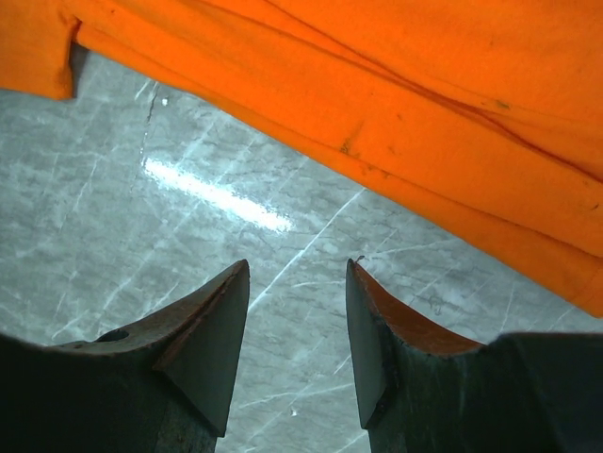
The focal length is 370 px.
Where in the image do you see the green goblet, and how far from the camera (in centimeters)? no green goblet in view
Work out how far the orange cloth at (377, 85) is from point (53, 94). roughly 23 centimeters
